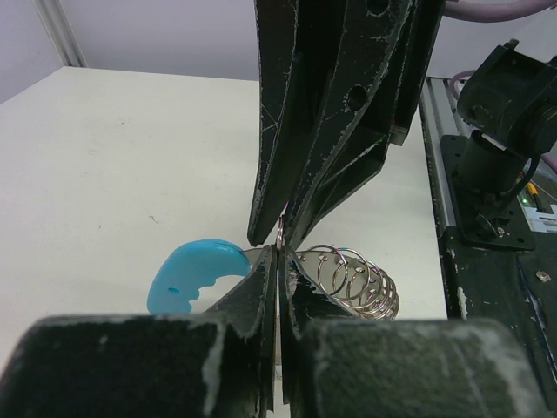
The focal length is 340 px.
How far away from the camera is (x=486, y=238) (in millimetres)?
341

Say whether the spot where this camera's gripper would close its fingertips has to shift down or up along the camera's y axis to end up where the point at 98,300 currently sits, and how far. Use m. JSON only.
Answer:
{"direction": "down", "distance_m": 0.065}

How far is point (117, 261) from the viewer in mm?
337

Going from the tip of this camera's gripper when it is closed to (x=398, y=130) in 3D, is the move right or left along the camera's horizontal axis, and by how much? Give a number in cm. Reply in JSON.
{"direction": "right", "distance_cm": 6.2}

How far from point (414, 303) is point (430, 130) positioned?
29.9 centimetres

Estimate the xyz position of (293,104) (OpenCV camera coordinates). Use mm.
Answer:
(4, -44, 145)

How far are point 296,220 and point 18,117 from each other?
604 millimetres

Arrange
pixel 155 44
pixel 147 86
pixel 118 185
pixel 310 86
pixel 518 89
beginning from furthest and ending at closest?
pixel 155 44, pixel 147 86, pixel 118 185, pixel 518 89, pixel 310 86

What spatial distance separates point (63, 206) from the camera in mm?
394

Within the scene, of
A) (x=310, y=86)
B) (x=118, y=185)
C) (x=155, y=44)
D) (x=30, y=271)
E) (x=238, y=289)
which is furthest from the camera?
(x=155, y=44)

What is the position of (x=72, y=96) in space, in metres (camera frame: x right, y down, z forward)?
(-0.373, -0.198, 0.594)

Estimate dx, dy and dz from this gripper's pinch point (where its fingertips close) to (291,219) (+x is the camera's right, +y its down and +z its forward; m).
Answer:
(0.006, -0.014, 0.001)

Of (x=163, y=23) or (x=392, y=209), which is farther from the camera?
(x=163, y=23)

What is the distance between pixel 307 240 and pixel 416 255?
0.110m

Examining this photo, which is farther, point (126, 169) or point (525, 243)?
point (126, 169)

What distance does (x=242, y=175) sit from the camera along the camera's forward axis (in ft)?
1.415

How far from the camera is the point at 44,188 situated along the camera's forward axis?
0.417m

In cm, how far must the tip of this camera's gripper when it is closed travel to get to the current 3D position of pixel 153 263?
22.8

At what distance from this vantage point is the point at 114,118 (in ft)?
1.756

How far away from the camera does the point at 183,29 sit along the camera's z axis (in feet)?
2.139

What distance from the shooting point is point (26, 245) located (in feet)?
1.157

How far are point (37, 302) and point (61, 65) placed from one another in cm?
61.7

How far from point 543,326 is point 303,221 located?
0.260 m

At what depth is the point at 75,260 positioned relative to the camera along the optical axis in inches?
13.31

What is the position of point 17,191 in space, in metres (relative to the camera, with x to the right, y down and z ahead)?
(-0.328, -0.021, 0.414)

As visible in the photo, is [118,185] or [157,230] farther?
[118,185]

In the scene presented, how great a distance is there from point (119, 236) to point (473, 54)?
2.088ft
